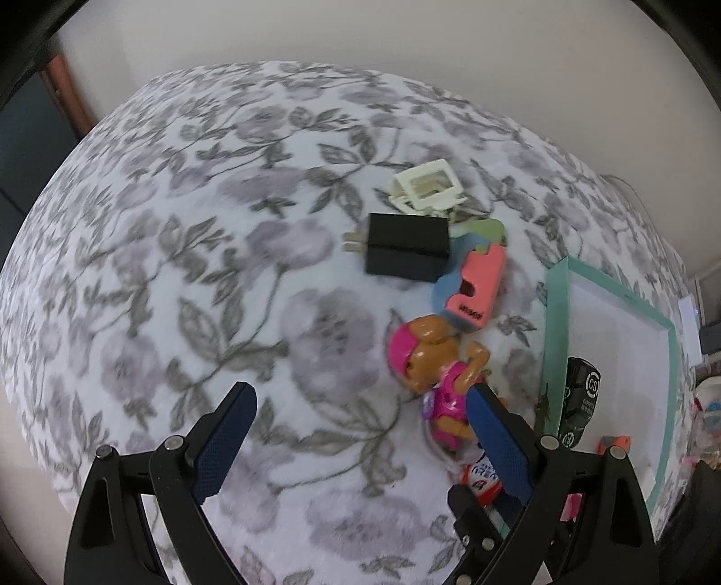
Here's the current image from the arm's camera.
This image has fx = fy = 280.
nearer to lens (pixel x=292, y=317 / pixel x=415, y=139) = Pixel x=292, y=317.
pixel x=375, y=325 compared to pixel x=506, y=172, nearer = Pixel x=375, y=325.
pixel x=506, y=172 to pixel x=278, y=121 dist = 25.6 cm.
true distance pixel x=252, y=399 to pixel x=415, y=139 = 27.5 cm.
